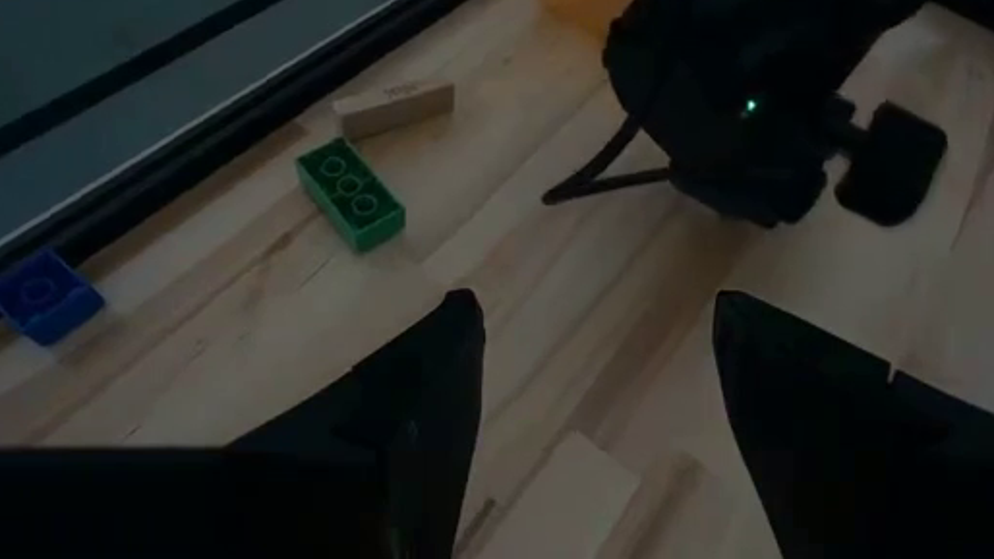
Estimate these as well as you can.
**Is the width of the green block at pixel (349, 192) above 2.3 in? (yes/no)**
no

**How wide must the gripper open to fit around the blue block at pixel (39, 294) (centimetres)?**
3.9 cm

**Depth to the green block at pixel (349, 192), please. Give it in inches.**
13.9 in

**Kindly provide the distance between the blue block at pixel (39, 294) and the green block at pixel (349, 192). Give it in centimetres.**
15.0 cm

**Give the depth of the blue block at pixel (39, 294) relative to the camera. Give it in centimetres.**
29.2 cm

